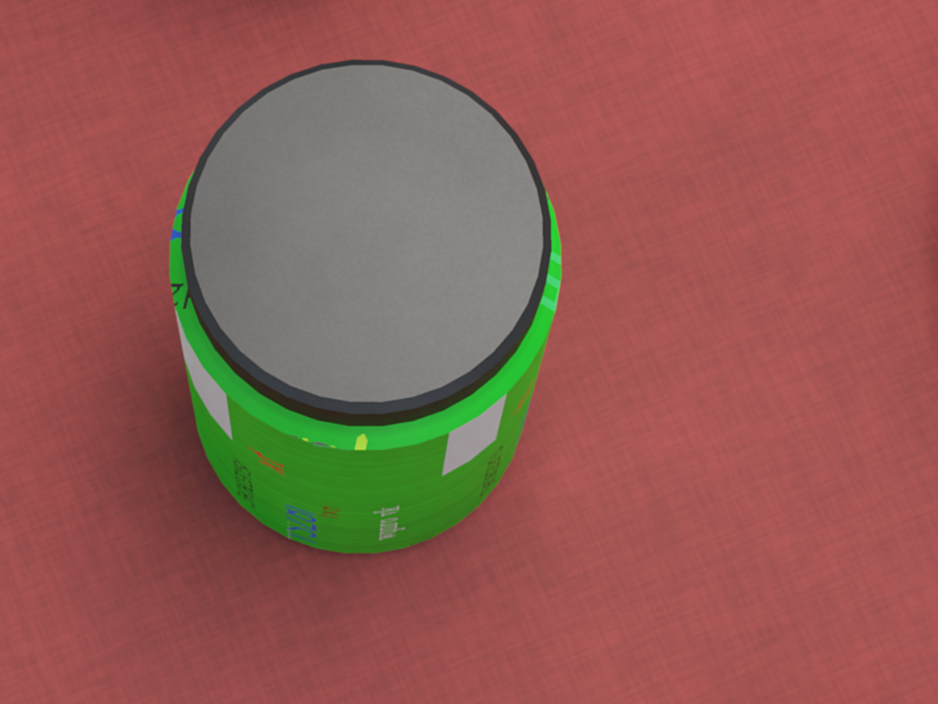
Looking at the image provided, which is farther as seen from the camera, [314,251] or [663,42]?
[663,42]

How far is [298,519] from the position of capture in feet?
2.271

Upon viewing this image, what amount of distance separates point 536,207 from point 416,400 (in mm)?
48

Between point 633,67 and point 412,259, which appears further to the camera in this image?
point 633,67

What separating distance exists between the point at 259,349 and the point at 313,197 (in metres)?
0.034

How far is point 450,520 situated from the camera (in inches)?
28.06

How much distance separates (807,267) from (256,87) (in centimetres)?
14.9

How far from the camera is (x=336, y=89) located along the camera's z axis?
610 mm

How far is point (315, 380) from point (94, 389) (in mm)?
153

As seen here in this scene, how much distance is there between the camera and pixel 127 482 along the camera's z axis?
2.387ft

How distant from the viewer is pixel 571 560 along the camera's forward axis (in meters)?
0.728

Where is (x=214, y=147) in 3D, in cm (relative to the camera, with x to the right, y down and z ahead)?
(-5.3, -4.2, 60.5)

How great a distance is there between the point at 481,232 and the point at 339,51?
169 millimetres

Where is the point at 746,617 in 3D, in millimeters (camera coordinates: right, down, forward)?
(69, 66, 726)

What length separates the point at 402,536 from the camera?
0.706 m

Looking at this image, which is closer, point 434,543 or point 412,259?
point 412,259

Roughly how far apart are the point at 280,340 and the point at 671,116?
196 millimetres

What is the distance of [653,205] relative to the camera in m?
0.752

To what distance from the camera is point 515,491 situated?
0.731 meters

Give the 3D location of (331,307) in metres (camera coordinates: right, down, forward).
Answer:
(-0.028, -0.009, 0.597)

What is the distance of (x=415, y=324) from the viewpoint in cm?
59.7
